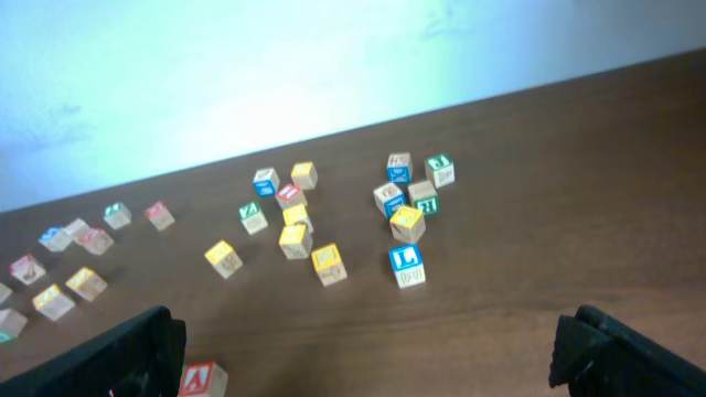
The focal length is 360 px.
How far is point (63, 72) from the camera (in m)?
0.61
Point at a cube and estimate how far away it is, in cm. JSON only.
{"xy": [437, 164], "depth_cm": 49.7}
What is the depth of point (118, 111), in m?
0.66
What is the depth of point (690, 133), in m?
0.46
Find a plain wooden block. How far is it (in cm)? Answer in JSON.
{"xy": [408, 225], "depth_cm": 42.3}
